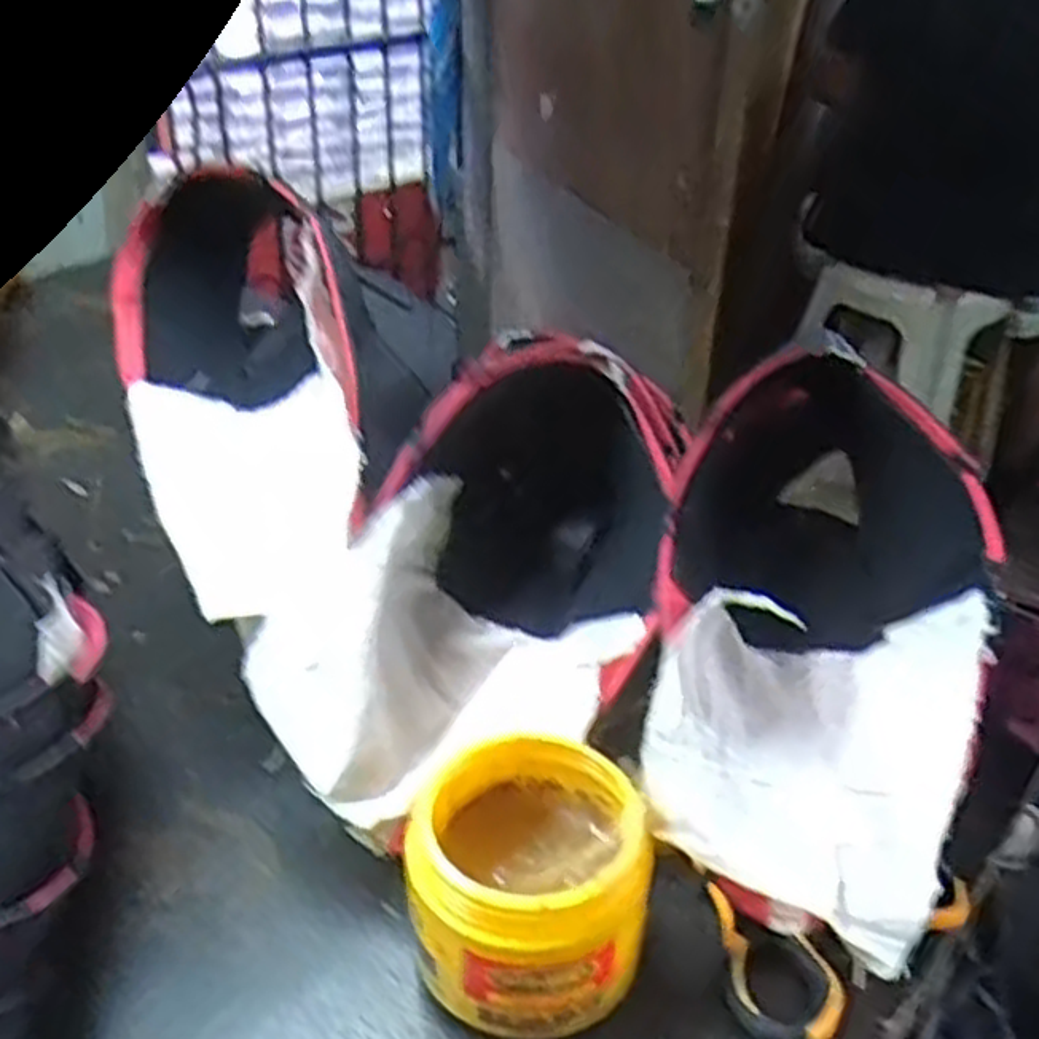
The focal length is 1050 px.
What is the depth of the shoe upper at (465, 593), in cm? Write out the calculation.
Edges: (651, 381), (324, 806)
Actual size: about 27.3 cm
Size in the image = sqrt((651 - 324)^2 + (806 - 381)^2) = 536 px
Distance = focal length * actual size / size in the image = 1050 * 27.3 / 536 = 53.5 cm
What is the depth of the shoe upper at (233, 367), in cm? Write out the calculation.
Edges: (180, 175), (278, 598)
Actual size: about 23.3 cm
Size in the image = sqrt((278 - 180)^2 + (598 - 175)^2) = 434 px
Distance = focal length * actual size / size in the image = 1050 * 23.3 / 434 = 56.4 cm
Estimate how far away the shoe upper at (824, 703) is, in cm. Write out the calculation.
Edges: (859, 357), (773, 903)
Actual size: about 25.3 cm
Size in the image = sqrt((859 - 773)^2 + (903 - 357)^2) = 553 px
Distance = focal length * actual size / size in the image = 1050 * 25.3 / 553 = 48.0 cm
